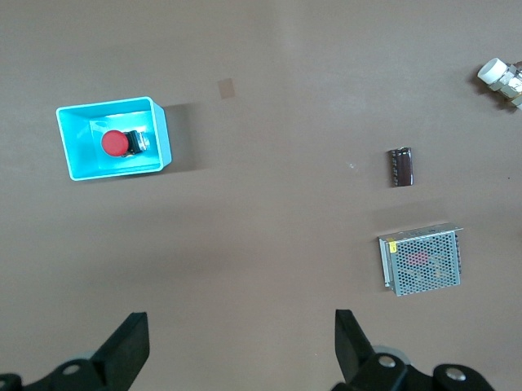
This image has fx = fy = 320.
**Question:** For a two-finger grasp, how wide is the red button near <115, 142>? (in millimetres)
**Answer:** The red button near <115, 142>: about 38 mm.

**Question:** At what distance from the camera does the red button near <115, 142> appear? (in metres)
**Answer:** Close to 0.459 m.

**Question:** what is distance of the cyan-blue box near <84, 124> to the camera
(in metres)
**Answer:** About 0.513 m.

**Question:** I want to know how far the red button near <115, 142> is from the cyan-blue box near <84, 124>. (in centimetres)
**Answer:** The distance is about 10.2 cm.

